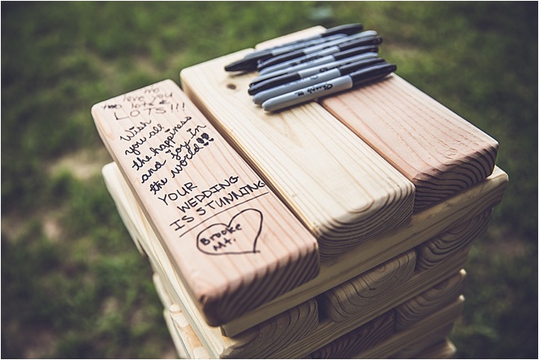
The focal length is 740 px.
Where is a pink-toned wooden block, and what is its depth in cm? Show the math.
Position in the image: (416, 136)
Opposite edges: (340, 94), (483, 179)
Size in the image = √((483 − 340)² + (179 − 94)²) = 166 px
True size ≈ 13.8 cm
Distance from the camera = focal length × true size / size in the image = 740 × 13.8 / 166 = 61.5 cm
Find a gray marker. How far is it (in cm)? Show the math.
Position in the image: (329, 86)
Opposite edges: (262, 106), (396, 67)
Size in the image = √((396 − 262)² + (106 − 67)²) = 140 px
True size ≈ 12.4 cm
Distance from the camera = focal length × true size / size in the image = 740 × 12.4 / 140 = 65.5 cm
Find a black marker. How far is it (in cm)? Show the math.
Position in the image: (291, 46)
Opposite edges: (224, 69), (362, 25)
Size in the image = √((362 − 224)² + (69 − 25)²) = 145 px
True size ≈ 14.0 cm
Distance from the camera = focal length × true size / size in the image = 740 × 14.0 / 145 = 71.4 cm
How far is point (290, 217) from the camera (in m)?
0.560
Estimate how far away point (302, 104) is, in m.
0.661
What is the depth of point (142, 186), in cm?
59.2
